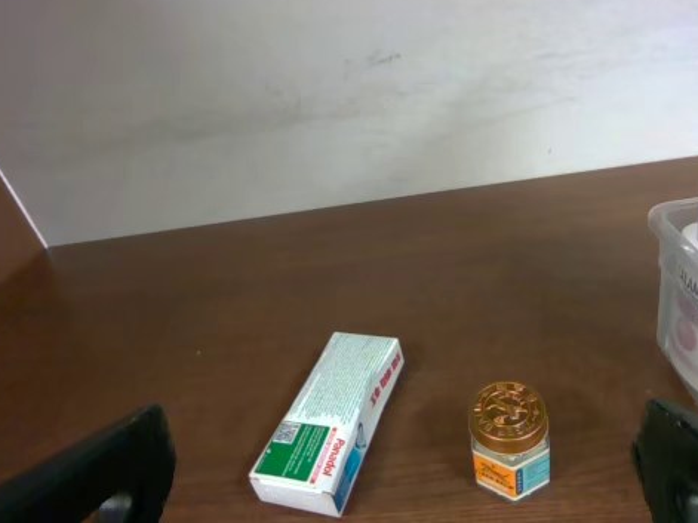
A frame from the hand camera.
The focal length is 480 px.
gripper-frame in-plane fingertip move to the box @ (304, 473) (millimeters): left 55, then down 140
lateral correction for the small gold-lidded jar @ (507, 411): right
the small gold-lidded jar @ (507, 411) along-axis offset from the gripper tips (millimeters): 112
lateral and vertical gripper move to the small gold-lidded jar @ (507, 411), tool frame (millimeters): right 49, then down 103
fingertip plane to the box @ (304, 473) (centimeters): 10.5
